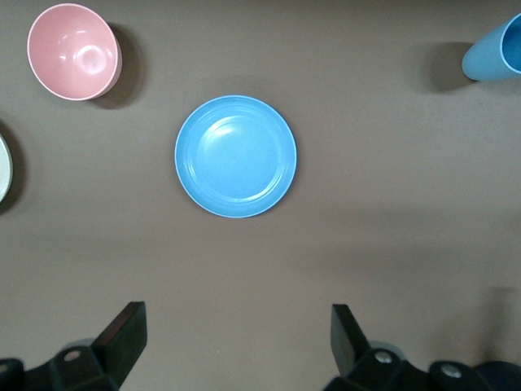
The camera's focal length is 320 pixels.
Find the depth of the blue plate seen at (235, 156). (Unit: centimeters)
Close to 52.9 cm.
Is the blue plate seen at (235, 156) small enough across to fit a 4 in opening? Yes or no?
No.
